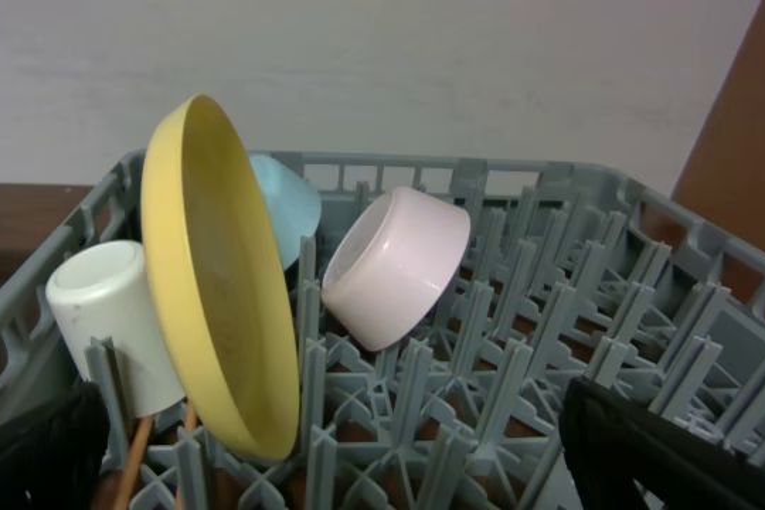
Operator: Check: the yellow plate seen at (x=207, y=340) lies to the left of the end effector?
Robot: yes
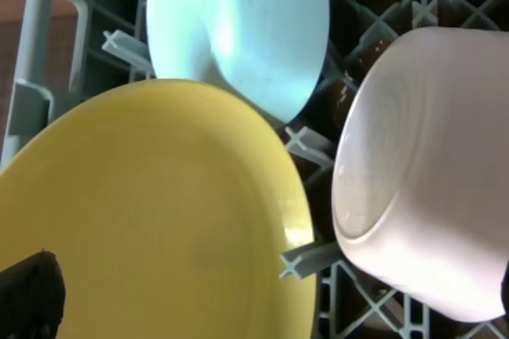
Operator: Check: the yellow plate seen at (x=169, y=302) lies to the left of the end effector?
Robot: yes
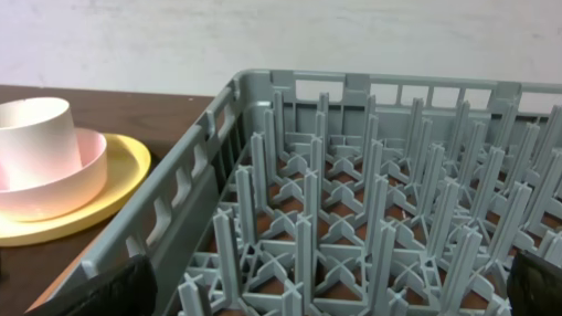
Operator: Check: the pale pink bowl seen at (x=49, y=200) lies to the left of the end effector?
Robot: yes
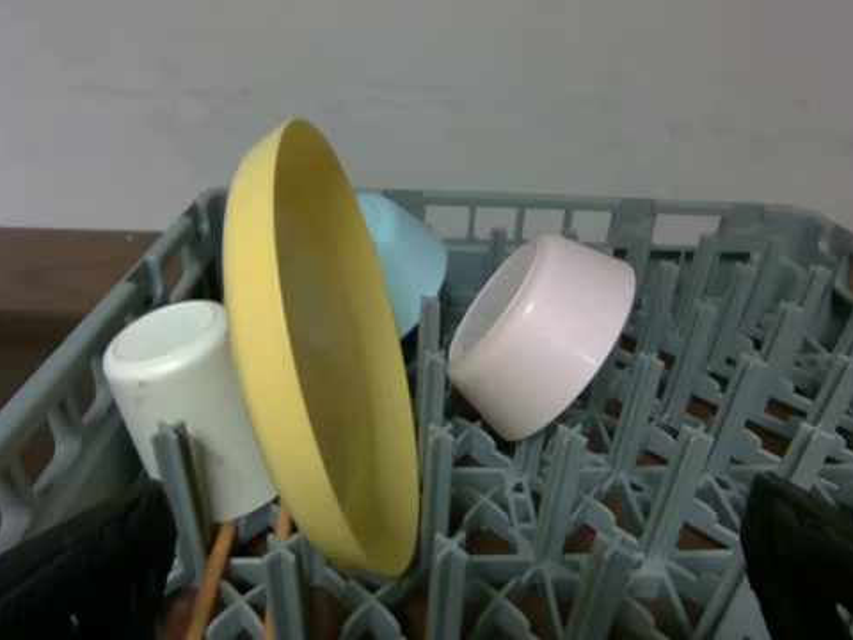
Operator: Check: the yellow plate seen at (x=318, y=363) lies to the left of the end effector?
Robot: yes
